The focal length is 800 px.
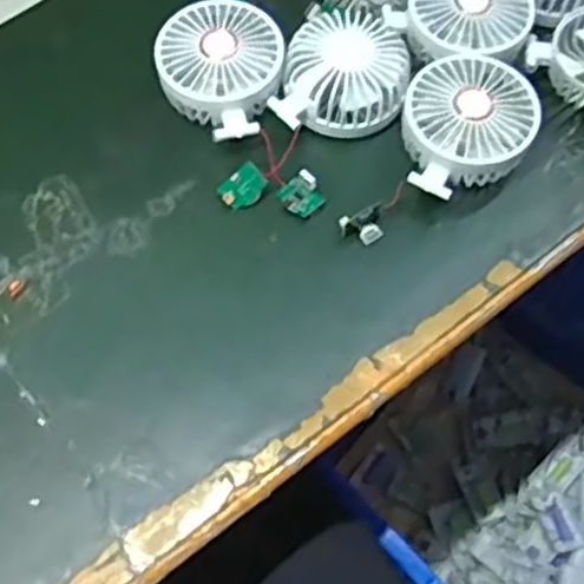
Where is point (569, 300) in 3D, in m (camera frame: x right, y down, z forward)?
(0.364, 0.011, 1.059)

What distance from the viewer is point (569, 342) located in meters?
1.086

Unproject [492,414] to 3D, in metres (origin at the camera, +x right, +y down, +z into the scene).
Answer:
(0.280, 0.171, 1.130)

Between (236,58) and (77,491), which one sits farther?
(236,58)

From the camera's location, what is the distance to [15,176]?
551mm

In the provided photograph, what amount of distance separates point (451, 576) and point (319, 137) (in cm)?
70.6

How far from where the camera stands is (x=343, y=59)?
0.541 m

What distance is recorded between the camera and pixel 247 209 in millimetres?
538

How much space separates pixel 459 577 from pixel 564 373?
0.308 metres

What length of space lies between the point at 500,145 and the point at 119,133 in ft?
0.854

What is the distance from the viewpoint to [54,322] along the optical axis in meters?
0.513

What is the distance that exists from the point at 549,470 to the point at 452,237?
627 millimetres

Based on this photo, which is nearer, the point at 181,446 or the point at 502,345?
the point at 181,446

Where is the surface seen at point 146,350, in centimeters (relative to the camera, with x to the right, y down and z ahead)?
(-9.2, 3.8, 50.9)

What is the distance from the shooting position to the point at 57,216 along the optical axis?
0.541 metres

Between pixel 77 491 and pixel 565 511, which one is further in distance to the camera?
pixel 565 511

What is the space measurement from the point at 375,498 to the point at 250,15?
2.441 feet

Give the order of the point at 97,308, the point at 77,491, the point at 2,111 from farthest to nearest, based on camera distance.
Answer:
the point at 2,111 > the point at 97,308 > the point at 77,491

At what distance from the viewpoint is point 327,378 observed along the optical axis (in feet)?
1.622

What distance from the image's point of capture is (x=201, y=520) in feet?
1.515

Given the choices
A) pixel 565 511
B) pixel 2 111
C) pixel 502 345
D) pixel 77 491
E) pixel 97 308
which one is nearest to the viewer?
pixel 77 491

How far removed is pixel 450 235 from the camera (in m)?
0.546

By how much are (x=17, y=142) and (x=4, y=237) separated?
74 mm
